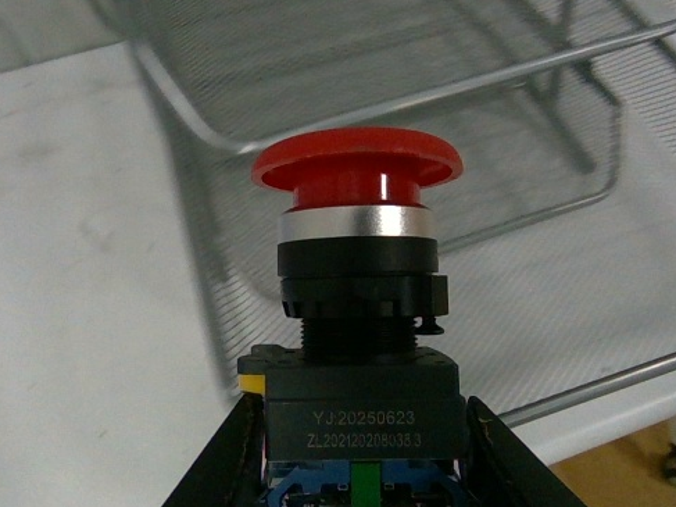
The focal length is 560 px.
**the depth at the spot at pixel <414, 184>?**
about 92 mm

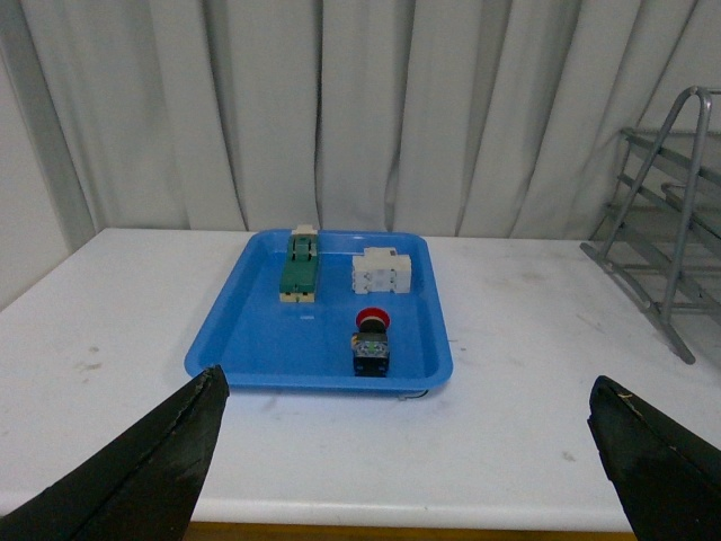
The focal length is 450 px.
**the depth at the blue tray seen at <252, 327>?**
about 526 mm

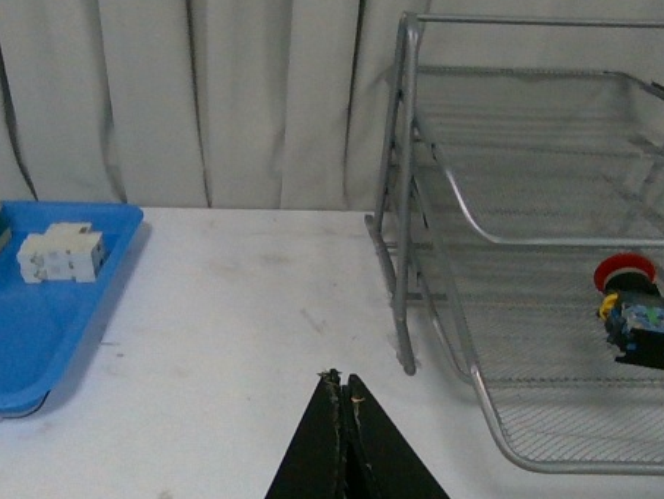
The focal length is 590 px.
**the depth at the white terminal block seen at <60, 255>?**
about 558 mm

